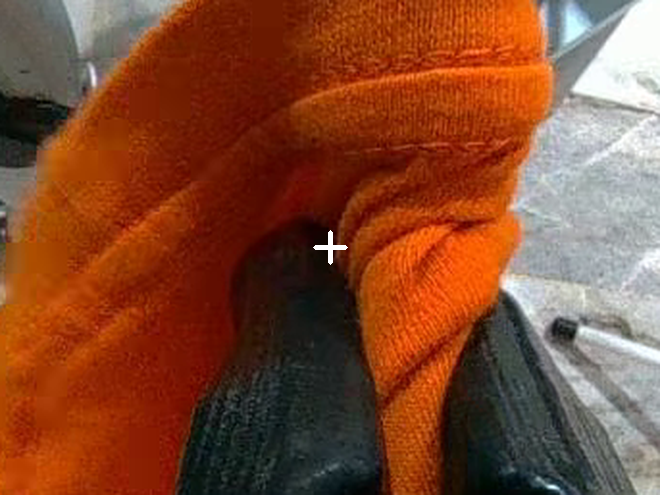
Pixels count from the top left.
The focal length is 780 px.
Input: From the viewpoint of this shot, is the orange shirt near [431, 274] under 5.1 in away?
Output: yes
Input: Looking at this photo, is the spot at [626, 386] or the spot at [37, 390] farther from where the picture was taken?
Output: the spot at [626, 386]
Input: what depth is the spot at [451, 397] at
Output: 2.6 in
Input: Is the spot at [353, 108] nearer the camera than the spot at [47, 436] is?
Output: yes
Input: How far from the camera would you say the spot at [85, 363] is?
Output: 3.8 in
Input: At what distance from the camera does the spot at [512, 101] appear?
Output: 2.8 in
